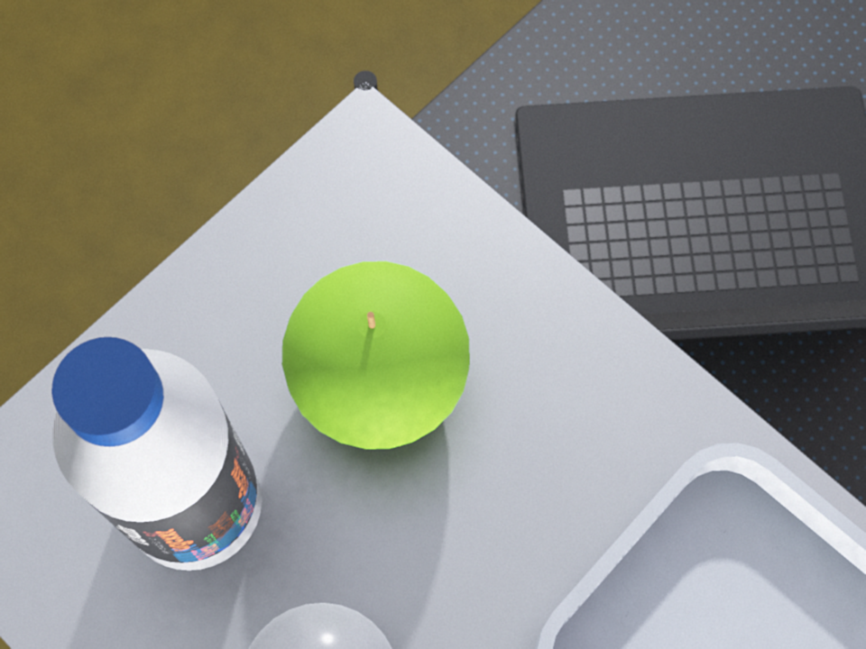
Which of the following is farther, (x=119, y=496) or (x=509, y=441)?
(x=509, y=441)

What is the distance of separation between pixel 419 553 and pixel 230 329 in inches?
4.77

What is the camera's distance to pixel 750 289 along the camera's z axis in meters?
1.247

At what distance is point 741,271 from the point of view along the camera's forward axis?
125.3 cm

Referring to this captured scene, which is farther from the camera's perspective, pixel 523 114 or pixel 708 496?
pixel 523 114

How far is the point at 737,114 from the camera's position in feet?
4.300

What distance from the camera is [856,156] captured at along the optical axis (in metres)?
1.294

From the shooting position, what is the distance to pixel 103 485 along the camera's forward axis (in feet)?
1.365

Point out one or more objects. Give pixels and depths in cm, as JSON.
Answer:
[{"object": "laptop", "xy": [709, 205], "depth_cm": 127.6}]

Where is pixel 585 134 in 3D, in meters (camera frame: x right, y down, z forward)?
(0.147, -0.183, 1.304)

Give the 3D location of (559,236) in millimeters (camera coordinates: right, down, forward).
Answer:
(119, -83, 1267)

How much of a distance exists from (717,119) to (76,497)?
3.024ft

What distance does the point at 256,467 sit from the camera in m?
0.535

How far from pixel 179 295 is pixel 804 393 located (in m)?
0.801

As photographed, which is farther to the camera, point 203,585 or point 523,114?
point 523,114

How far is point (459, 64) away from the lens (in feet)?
6.746

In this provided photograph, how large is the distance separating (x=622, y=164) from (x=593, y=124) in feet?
0.166

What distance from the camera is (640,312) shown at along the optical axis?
1240 mm
